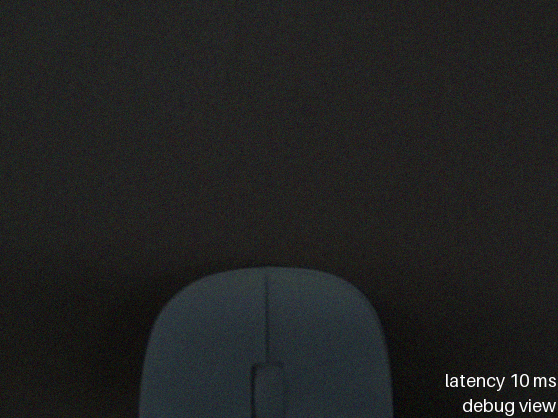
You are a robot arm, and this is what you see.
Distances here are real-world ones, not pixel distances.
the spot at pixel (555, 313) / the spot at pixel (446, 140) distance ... 5.5 centimetres.
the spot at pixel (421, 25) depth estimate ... 14.9 centimetres.
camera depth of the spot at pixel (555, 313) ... 15.5 centimetres.
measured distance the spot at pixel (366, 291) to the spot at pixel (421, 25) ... 6.8 centimetres.
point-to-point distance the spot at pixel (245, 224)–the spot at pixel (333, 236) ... 2.2 centimetres.
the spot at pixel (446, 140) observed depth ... 15.1 centimetres.
